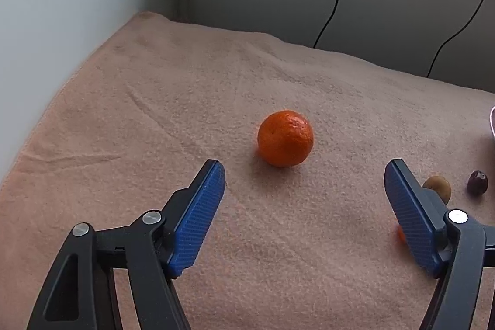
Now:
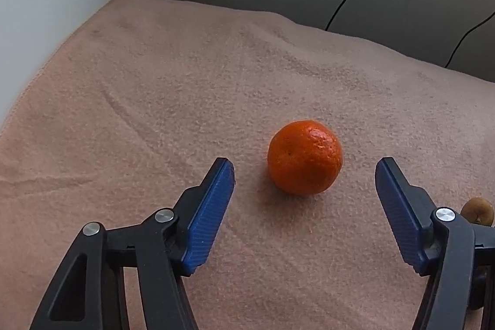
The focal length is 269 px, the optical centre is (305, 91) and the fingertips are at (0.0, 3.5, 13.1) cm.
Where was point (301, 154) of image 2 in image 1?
[280, 132]
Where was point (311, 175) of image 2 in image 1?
[288, 148]
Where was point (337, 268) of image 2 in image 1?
[310, 225]
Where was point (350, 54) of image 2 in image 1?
[327, 66]
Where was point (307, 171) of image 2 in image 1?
[285, 145]
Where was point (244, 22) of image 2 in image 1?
[241, 42]
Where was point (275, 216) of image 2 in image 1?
[262, 182]
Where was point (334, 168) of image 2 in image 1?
[305, 143]
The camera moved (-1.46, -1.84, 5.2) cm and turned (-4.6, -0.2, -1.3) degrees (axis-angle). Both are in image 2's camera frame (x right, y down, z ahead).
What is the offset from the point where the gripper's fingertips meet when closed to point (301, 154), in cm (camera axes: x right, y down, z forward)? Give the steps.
Match in image 1: (280, 132)
Lens distortion: small
With the camera's turn undone = (280, 132) rotated by (4.6, 0.2, 1.3) degrees = (280, 110)
Shift in y = 110 - 154 = -44 px
Pixels from centre = 110 - 91 = 19 px
Depth = (focal length * move down - pixels from centre * move ahead) / shift = (269 * (-1.84) - 19 * 5.2) / (-44) = (-494.96 - 98.8) / (-44) = -593.76 / (-44) = 13.5 cm
Right of the camera = (x - centre x) * depth / focal length = (301 - 305) * 13.5 / 269 = -0.2 cm
Down from the camera = (y - centre y) * depth / focal length = (154 - 91) * 13.5 / 269 = 3.2 cm
From the fingertips = (right, down, depth) - fingertips = (-0.2, 3.2, 13.5) - (0.0, 3.5, 13.1) = (-0.2, -0.3, 0.4) cm
Would closing now pinch that exact spot? maybe
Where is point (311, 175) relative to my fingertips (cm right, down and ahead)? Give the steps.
Match in image 1: (288, 148)
Lens distortion: small
With the camera's turn undone = (288, 148) rotated by (4.6, 0.2, 1.3) degrees = (288, 125)
Shift in y = 125 - 175 = -50 px
Pixels from centre = 125 - 91 = 34 px
Depth = (focal length * move down - pixels from centre * move ahead) / shift = (269 * (-1.84) - 34 * 5.2) / (-50) = (-494.96 - 176.8) / (-50) = -671.76 / (-50) = 13.4 cm
Right of the camera = (x - centre x) * depth / focal length = (311 - 305) * 13.4 / 269 = 0.3 cm
Down from the camera = (y - centre y) * depth / focal length = (175 - 91) * 13.4 / 269 = 4.2 cm
From the fingertips = (right, down, depth) - fingertips = (0.3, 4.2, 13.4) - (0.0, 3.5, 13.1) = (0.3, 0.7, 0.3) cm
Would closing now pinch that exact spot? yes
